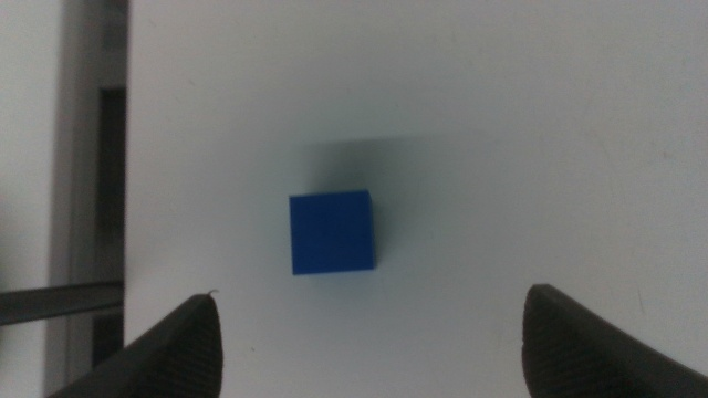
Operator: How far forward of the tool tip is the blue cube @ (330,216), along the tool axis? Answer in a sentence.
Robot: Moving straight along its axis, the tool tip reaches the level of the blue cube @ (330,216) after 6.8 in.
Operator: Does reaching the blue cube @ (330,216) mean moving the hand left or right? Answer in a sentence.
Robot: With the gripper as reference, the blue cube @ (330,216) sits to the left.
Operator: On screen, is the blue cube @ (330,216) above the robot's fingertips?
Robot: Yes.
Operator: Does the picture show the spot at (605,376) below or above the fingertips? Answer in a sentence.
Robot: The spot at (605,376) appears below the fingertips in the picture.
